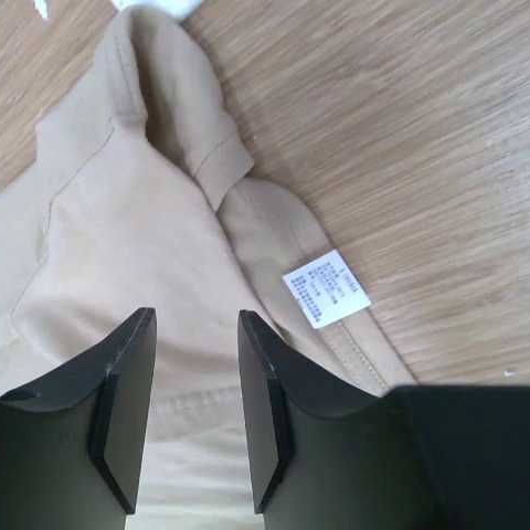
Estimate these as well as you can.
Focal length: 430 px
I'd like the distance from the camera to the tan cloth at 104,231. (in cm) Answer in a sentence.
The tan cloth at 104,231 is at a depth of 23.3 cm.

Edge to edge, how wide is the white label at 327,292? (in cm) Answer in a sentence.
A gripper closing on the white label at 327,292 needs an opening of about 3.0 cm.

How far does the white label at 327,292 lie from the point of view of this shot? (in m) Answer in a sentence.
The white label at 327,292 lies at roughly 0.201 m from the camera.

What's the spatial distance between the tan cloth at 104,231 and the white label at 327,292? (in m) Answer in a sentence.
A straight line from the tan cloth at 104,231 to the white label at 327,292 would be 0.119 m long.

